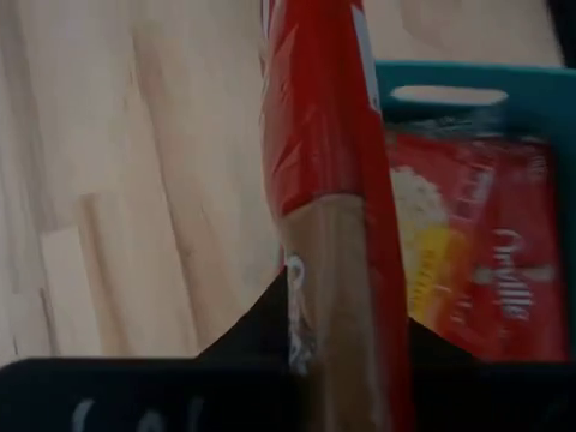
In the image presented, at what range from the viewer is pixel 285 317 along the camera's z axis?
2.87 inches

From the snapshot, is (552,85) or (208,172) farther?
(208,172)

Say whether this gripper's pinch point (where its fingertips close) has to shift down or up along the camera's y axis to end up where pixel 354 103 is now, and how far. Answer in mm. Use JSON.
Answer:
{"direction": "up", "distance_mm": 38}

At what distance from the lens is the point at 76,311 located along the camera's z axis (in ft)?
1.16

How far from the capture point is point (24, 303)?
0.36m

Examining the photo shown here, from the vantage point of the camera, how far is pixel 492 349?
0.22 m

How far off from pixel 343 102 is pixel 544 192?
228 mm

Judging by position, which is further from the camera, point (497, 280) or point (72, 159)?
point (72, 159)

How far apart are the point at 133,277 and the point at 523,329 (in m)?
0.30

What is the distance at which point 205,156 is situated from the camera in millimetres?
340

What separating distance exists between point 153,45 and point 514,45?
0.30 metres

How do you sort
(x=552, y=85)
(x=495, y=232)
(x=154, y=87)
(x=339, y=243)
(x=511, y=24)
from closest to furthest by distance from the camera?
(x=339, y=243) < (x=552, y=85) < (x=495, y=232) < (x=511, y=24) < (x=154, y=87)

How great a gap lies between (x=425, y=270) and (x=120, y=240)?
10.43 inches

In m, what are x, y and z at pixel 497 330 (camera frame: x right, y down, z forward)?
(0.118, 0.065, 0.218)

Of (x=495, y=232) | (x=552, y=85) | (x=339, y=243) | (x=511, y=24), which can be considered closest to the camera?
(x=339, y=243)

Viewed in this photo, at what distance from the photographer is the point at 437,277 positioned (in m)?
0.21

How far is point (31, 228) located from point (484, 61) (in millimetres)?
424

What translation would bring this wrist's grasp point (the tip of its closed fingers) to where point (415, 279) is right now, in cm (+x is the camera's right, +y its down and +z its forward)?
(6.1, 1.4, 10.3)

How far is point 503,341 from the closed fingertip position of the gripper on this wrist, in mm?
165

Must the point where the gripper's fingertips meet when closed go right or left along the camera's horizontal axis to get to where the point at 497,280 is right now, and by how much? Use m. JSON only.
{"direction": "right", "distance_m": 0.110}

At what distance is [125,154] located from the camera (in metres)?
0.35

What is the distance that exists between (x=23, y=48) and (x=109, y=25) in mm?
94

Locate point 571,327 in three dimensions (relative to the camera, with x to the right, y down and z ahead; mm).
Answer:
(167, 65, 228)

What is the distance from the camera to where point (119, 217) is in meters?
0.35

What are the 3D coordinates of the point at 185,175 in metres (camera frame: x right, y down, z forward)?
(-0.091, -0.035, 0.342)

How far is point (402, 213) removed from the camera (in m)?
0.22

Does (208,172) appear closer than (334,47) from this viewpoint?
No
